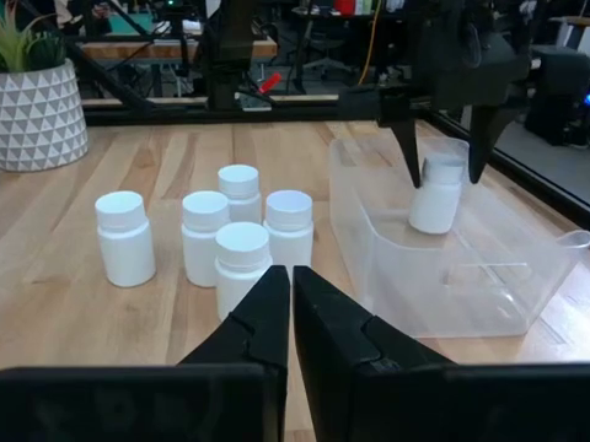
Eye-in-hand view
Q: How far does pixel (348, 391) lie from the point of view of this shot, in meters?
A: About 0.062 meters
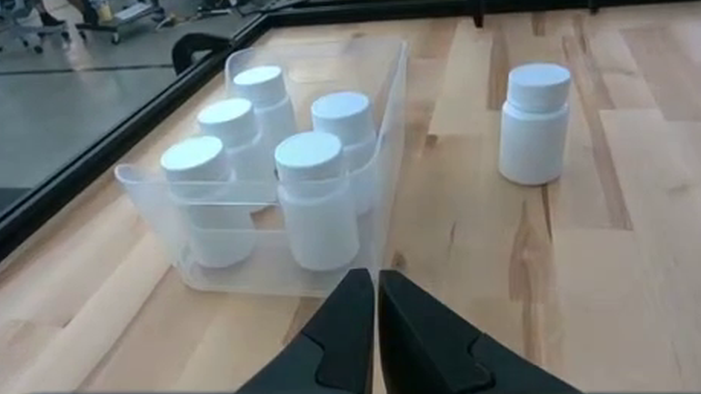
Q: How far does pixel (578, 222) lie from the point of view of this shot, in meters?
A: About 0.296 meters
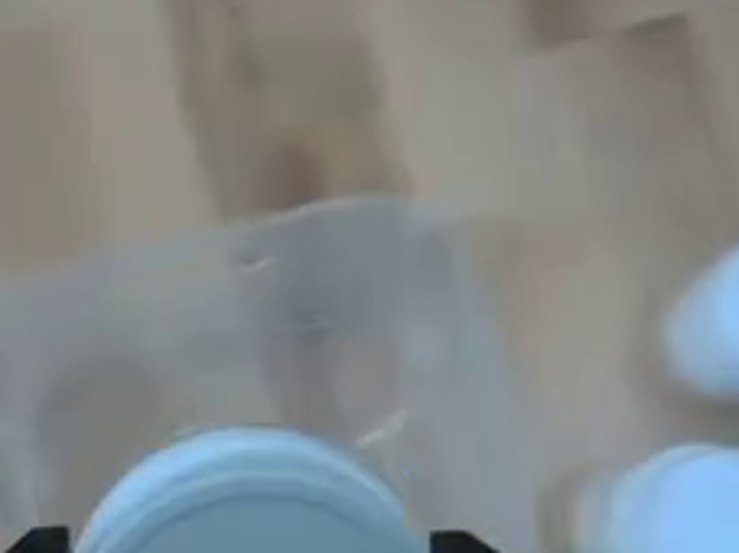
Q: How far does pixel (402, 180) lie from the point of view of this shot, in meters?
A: About 0.325 meters
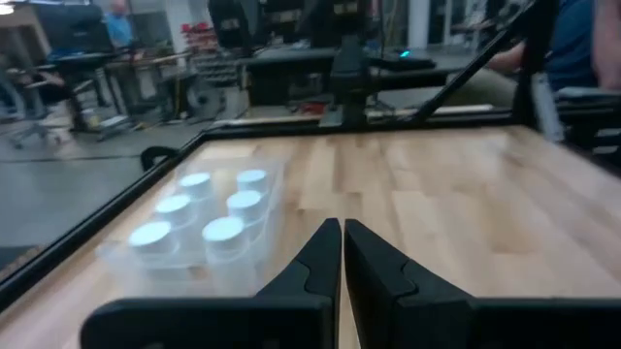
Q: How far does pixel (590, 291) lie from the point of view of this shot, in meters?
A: About 0.267 meters
